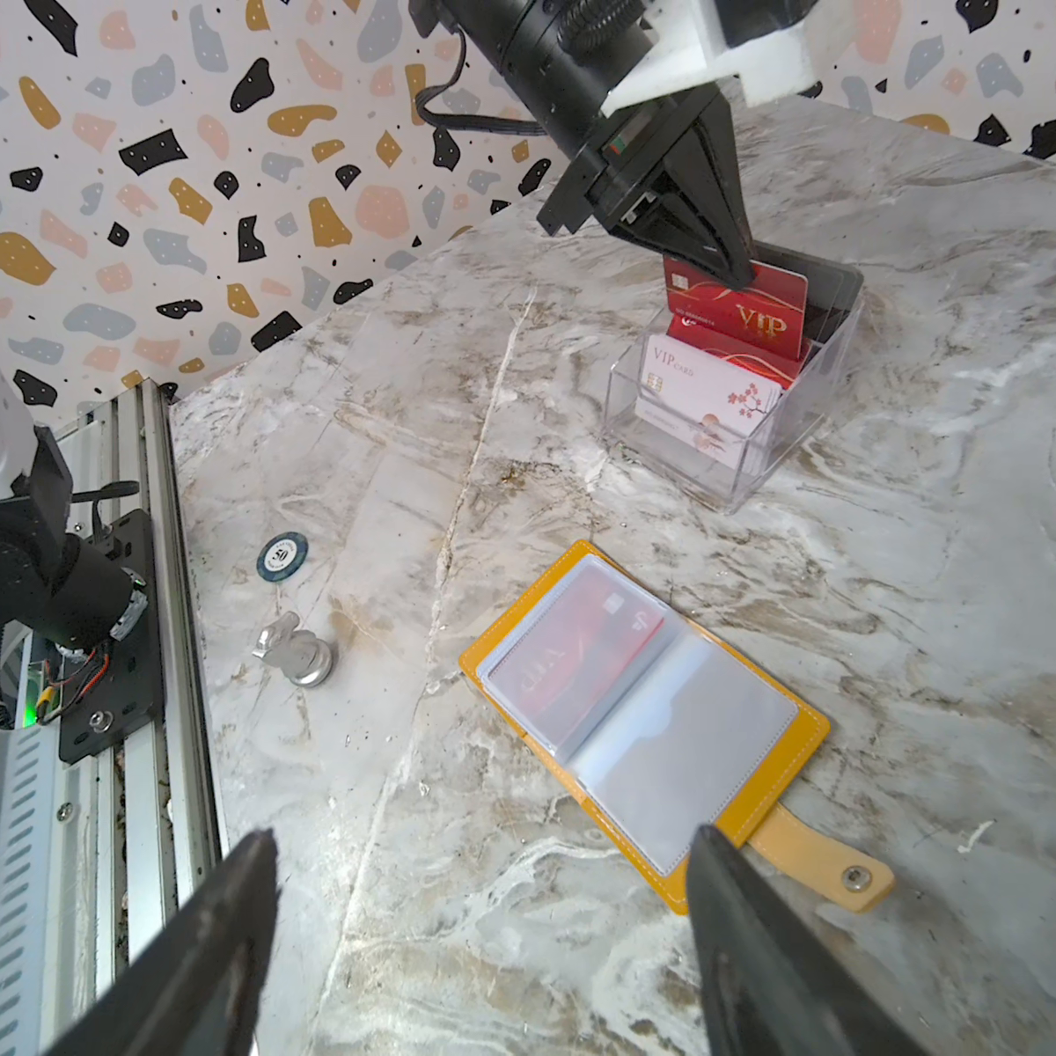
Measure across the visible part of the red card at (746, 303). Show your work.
True size ~ 8.1 cm
Edges: (665, 280), (802, 319)
Size in the image = sqrt((802 - 665)**2 + (319 - 280)**2) = 142 px
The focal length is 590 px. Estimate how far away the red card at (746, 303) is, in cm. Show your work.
Depth = focal length * true size / size in the image = 590 * 8.1 / 142 = 33.7 cm
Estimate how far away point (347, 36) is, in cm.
55.9
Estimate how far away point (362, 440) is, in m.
0.489
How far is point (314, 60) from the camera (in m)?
0.560
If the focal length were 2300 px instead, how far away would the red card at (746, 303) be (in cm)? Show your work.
Depth = focal length * true size / size in the image = 2300 * 8.1 / 142 = 131.2 cm
